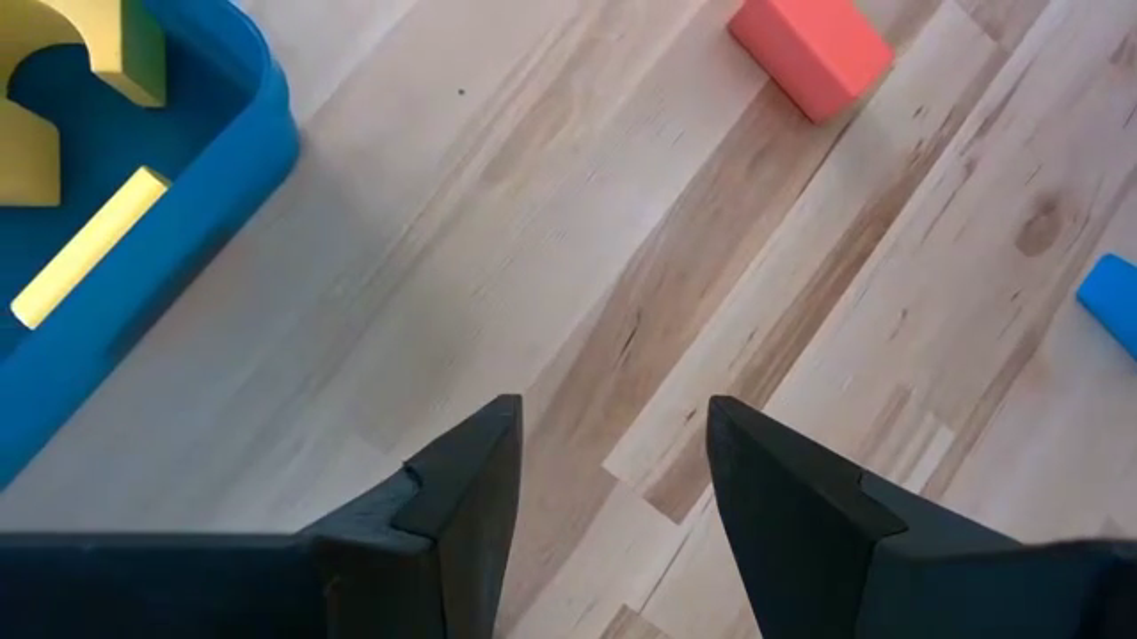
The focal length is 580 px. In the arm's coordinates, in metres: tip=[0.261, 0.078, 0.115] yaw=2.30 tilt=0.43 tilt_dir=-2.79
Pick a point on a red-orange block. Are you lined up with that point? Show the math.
Red-orange block: pixel (811, 38)
Where the gripper would land: (546, 387)
Gap right in the picture ~ 0.104 m
Gap up in the picture ~ 0.140 m
Picture right, in the arm's axes = (cos(yaw), sin(yaw)) = (cos(2.30), sin(2.30)) = (-0.666, 0.746)
Picture up, in the arm's axes = (-sin(yaw), cos(yaw)) = (-0.746, -0.666)
Move = gap right * picture right + gap up * picture up = 0.104 * (-0.666, 0.746) + 0.140 * (-0.746, -0.666) = (-0.174, -0.016) m
Target = tip + move = (0.261, 0.078) + (-0.174, -0.016) = (0.087, 0.062) m
Length of the move = sqrt((-0.174)**2 + (-0.016)**2) = 0.175 m
Lined up (within 0.02 m)? 0.175 >= 0.02, so no
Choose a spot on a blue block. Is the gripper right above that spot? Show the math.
Blue block: pixel (1107, 293)
Where the gripper would land: (546, 387)
Gap right in the picture ~ 0.280 m
Gap up in the picture ~ 0.041 m
Picture right, in the arm's axes = (cos(yaw), sin(yaw)) = (cos(2.30), sin(2.30)) = (-0.666, 0.746)
Picture up, in the arm's axes = (-sin(yaw), cos(yaw)) = (-0.746, -0.666)
Move = gap right * picture right + gap up * picture up = 0.280 * (-0.666, 0.746) + 0.041 * (-0.746, -0.666) = (-0.217, 0.182) m
Target = tip + move = (0.261, 0.078) + (-0.217, 0.182) = (0.044, 0.260) m
Length of the move = sqrt((-0.217)**2 + 0.182**2) = 0.283 m
Lined up (within 0.02 m)? 0.283 >= 0.02, so no
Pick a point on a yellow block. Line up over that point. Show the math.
Yellow block: pixel (144, 180)
Where the gripper would land: (546, 387)
Gap right in the picture ~ -0.137 m
Gap up in the picture ~ 0.072 m
Picture right, in the arm's axes = (cos(yaw), sin(yaw)) = (cos(2.30), sin(2.30)) = (-0.666, 0.746)
Picture up, in the arm's axes = (-sin(yaw), cos(yaw)) = (-0.746, -0.666)
Move = gap right * picture right + gap up * picture up = -0.137 * (-0.666, 0.746) + 0.072 * (-0.746, -0.666) = (0.038, -0.150) m
Target = tip + move = (0.261, 0.078) + (0.038, -0.150) = (0.299, -0.072) m
Length of the move = sqrt(0.038**2 + (-0.150)**2) = 0.155 m
Lined up already (within 0.02 m)? 0.155 >= 0.02, so no
